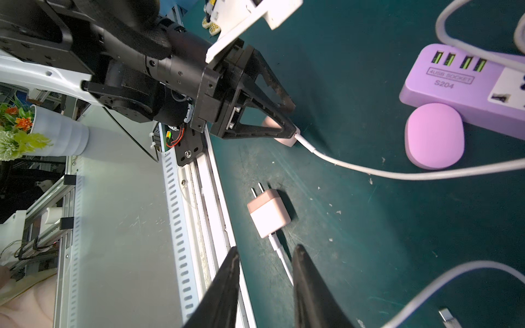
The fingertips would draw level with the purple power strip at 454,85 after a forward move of 12 cm.
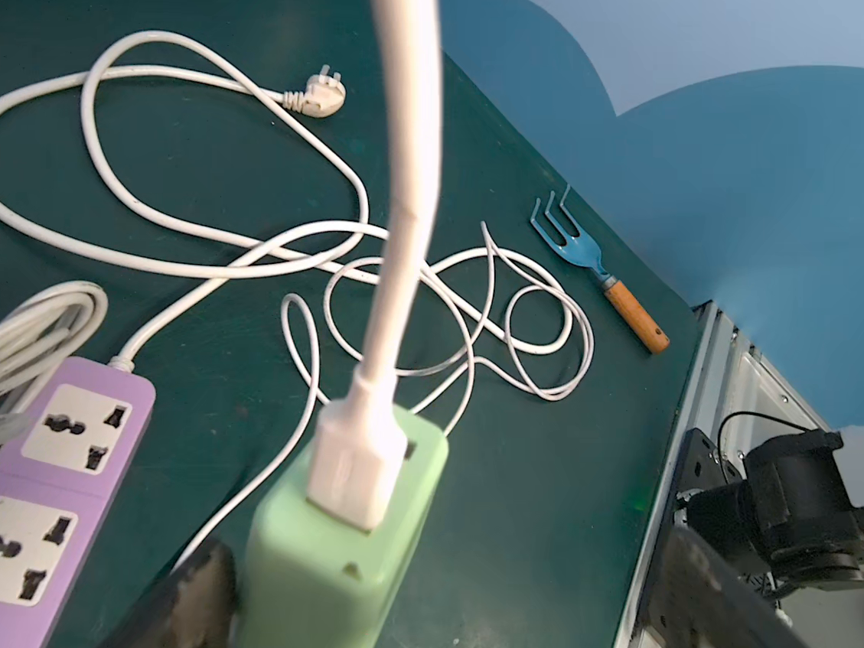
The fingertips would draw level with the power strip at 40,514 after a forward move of 8 cm.
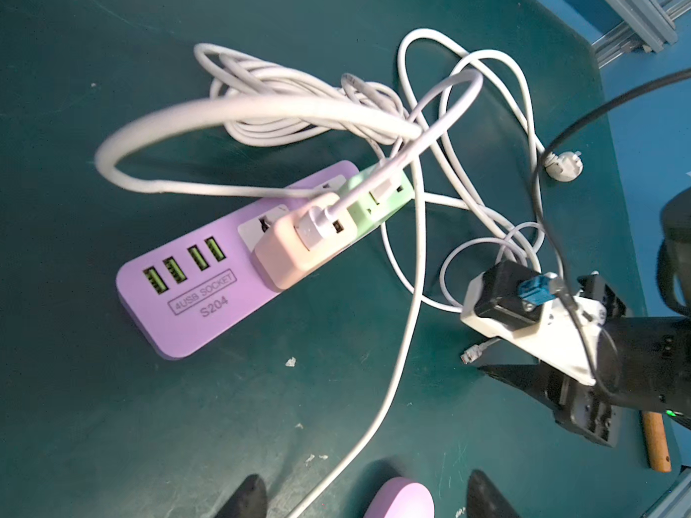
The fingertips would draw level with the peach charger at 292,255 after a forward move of 8 cm.
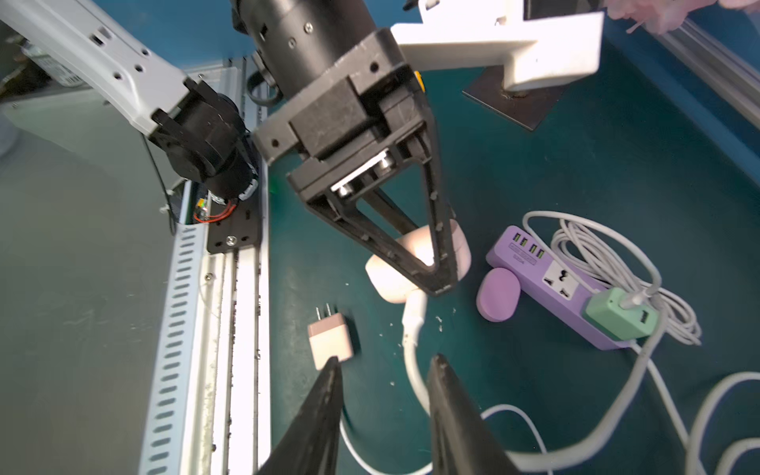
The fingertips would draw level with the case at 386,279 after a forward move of 6 cm.
